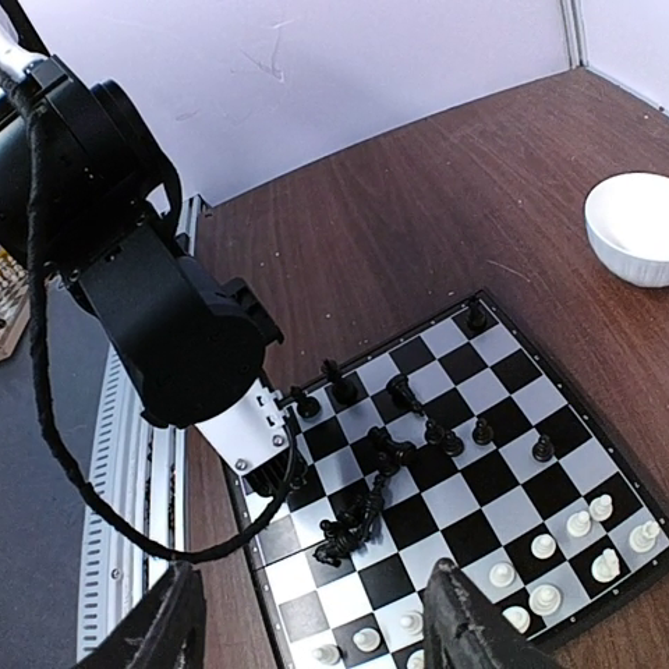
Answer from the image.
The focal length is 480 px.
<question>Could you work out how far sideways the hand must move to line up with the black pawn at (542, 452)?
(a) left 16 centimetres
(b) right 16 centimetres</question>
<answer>(b) right 16 centimetres</answer>
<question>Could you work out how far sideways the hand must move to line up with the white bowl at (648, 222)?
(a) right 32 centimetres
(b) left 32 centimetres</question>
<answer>(a) right 32 centimetres</answer>
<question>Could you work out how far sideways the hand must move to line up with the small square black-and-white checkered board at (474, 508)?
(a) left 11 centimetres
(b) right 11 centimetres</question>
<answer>(b) right 11 centimetres</answer>
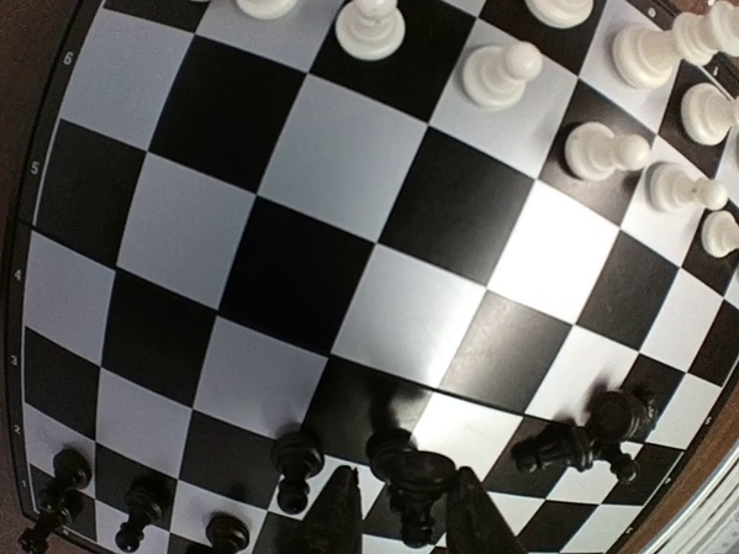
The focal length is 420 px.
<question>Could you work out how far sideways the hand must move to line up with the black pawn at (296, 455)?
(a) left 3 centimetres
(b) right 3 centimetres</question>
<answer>(a) left 3 centimetres</answer>
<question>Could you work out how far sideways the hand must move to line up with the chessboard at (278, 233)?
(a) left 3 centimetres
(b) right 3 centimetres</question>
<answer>(a) left 3 centimetres</answer>
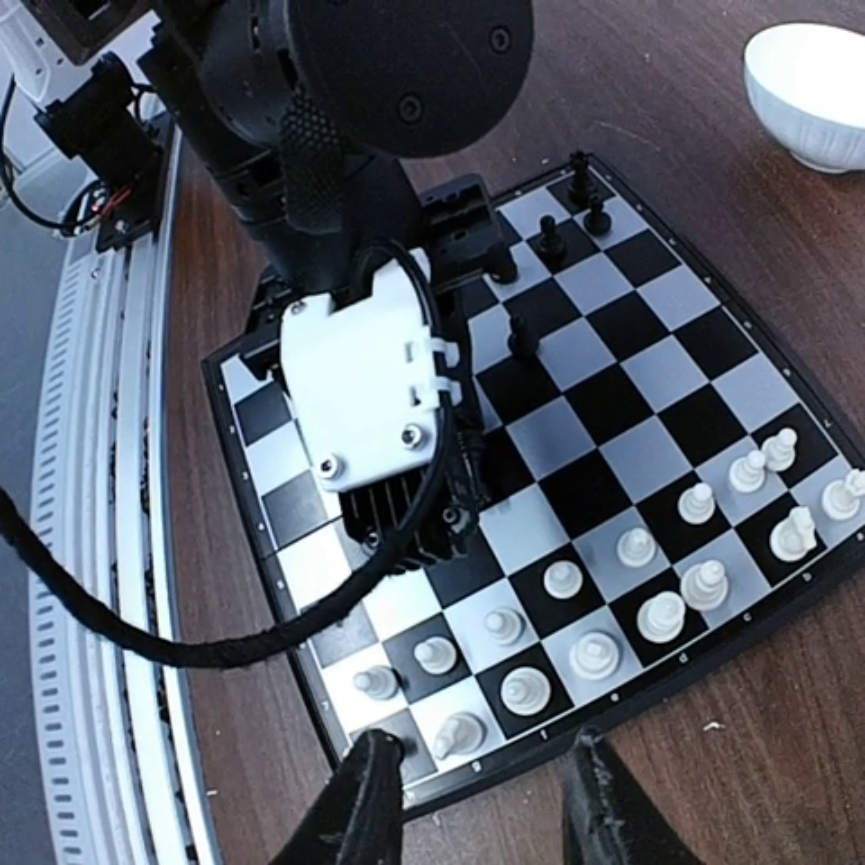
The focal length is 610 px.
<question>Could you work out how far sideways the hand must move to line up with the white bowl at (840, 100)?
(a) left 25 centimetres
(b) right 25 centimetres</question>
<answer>(b) right 25 centimetres</answer>
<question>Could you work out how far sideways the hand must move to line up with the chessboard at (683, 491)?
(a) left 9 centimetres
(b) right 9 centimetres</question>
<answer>(b) right 9 centimetres</answer>
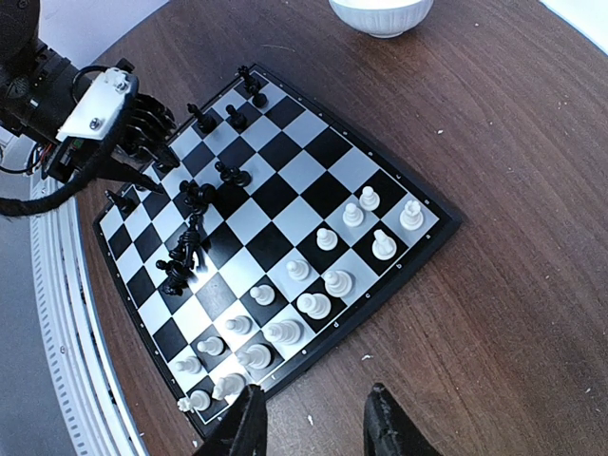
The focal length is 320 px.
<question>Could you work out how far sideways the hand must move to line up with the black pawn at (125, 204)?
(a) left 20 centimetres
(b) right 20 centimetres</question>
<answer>(a) left 20 centimetres</answer>
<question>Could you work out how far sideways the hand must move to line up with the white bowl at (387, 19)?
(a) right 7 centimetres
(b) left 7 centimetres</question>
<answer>(a) right 7 centimetres</answer>
